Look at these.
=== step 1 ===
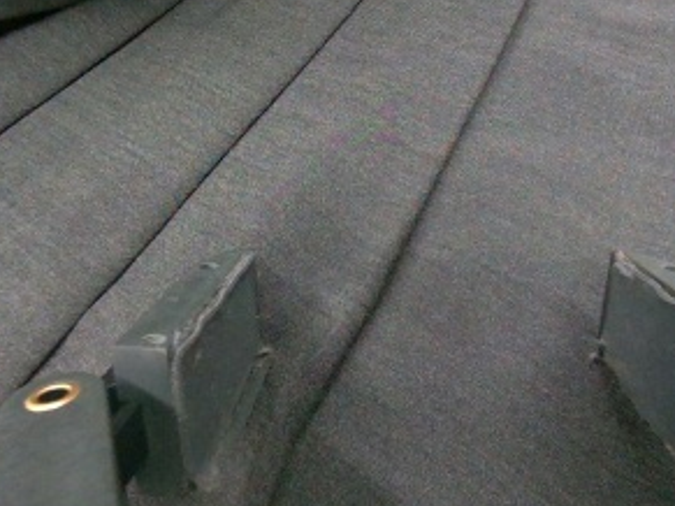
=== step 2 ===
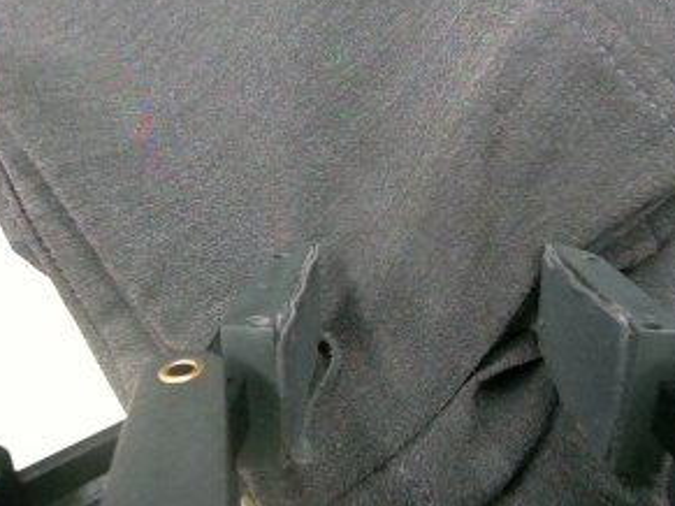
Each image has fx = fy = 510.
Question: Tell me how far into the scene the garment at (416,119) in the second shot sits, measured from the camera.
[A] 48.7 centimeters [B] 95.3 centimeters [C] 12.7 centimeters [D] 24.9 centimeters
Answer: C

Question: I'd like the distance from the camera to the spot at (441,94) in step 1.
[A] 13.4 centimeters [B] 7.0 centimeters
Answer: A

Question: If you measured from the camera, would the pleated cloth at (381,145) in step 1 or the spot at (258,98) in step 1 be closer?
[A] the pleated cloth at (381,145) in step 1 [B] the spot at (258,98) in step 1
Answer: A

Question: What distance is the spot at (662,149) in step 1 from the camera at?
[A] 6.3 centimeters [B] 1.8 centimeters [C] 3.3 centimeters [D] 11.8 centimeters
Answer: D

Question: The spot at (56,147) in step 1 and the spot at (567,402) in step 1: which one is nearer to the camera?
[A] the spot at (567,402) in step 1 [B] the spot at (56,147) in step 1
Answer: A

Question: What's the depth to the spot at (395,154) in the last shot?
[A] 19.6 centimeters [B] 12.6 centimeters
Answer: B

